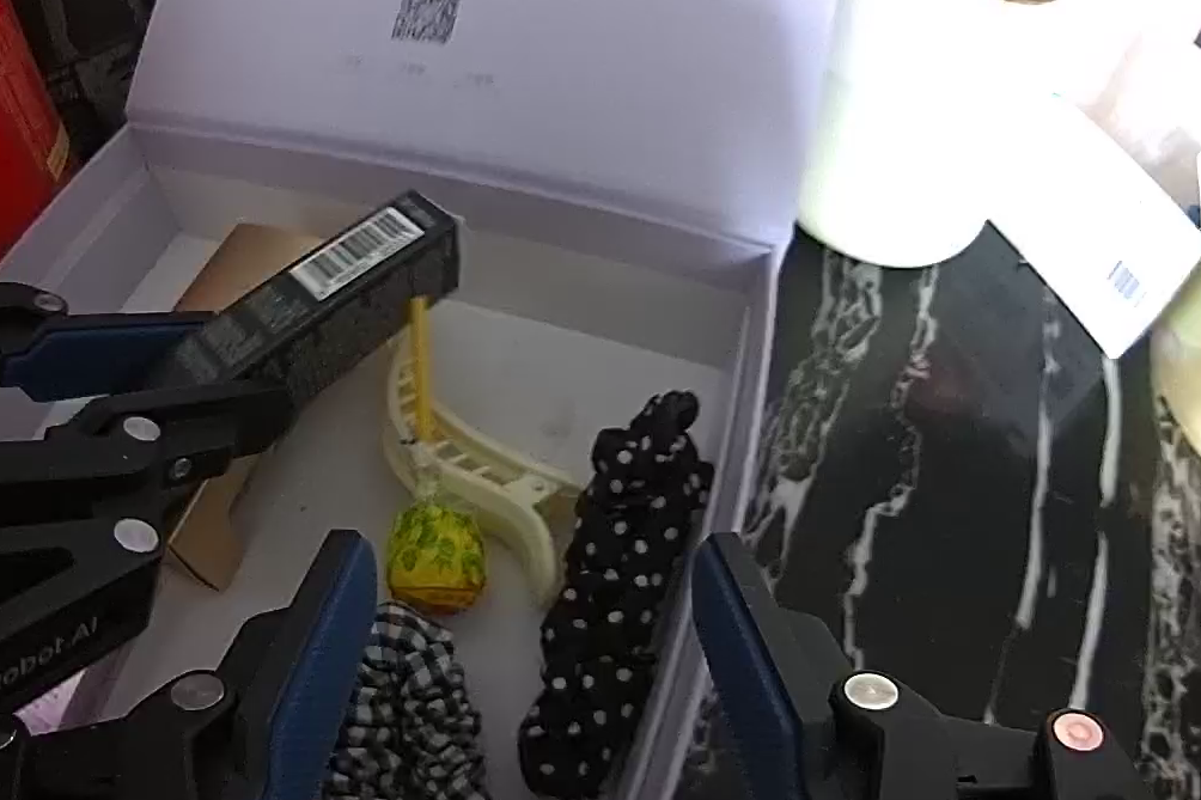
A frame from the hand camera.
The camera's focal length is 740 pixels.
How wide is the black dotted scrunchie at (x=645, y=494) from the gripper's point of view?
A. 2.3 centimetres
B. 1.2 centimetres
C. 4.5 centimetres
A
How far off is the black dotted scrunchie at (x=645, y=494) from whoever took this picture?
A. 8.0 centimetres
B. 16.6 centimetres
B
